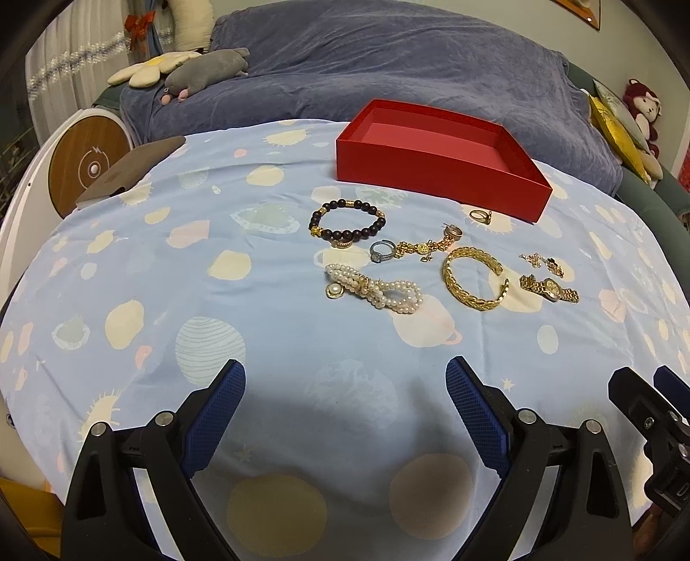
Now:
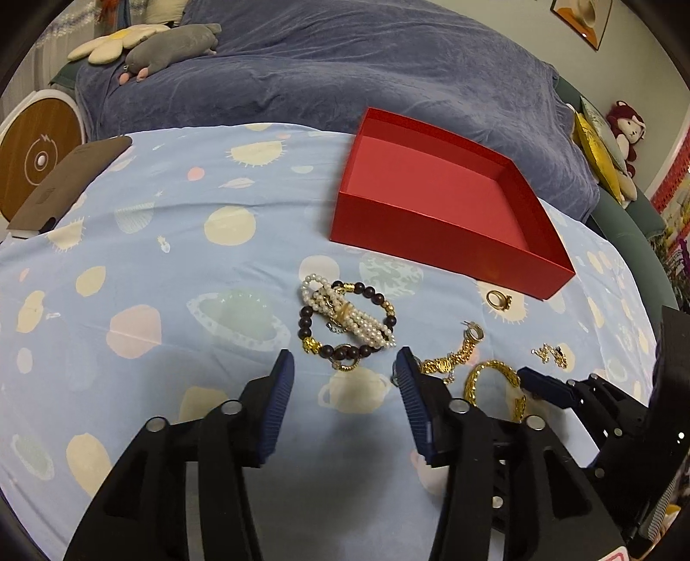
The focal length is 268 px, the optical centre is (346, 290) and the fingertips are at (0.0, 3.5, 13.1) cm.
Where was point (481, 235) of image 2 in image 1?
[458, 160]
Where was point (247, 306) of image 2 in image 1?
[272, 212]
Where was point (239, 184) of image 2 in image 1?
[272, 153]
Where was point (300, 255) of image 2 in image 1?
[313, 186]
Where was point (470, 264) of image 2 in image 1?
[450, 188]
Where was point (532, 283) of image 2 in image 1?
[515, 204]
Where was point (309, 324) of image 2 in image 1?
[317, 221]
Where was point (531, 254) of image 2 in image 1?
[507, 173]
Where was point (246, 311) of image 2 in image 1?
[271, 214]
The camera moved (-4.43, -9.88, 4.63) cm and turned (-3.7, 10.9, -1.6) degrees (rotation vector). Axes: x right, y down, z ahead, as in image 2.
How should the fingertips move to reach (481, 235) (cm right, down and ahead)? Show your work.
Same point in image 1: (458, 160)
Lens distortion: too large to triangulate
Depth by eye ≈ 18.6 cm
Right of the camera ≈ 10.4 cm
Down from the camera ≈ -4.3 cm
Offset = (right, down, depth) − fingertips = (10.4, -4.3, 18.6) − (0.0, 3.5, 13.1) = (10.4, -7.8, 5.5) cm
Would the fingertips close on that exact spot? no
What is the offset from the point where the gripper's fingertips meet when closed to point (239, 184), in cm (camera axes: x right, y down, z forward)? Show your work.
Same point in image 1: (272, 153)
Lens distortion: too large to triangulate
Depth by eye ≈ 23.4 cm
Right of the camera ≈ -10.6 cm
Down from the camera ≈ -10.4 cm
Offset = (right, down, depth) − fingertips = (-10.6, -10.4, 23.4) − (0.0, 3.5, 13.1) = (-10.6, -13.9, 10.3) cm
Would the fingertips close on that exact spot? no
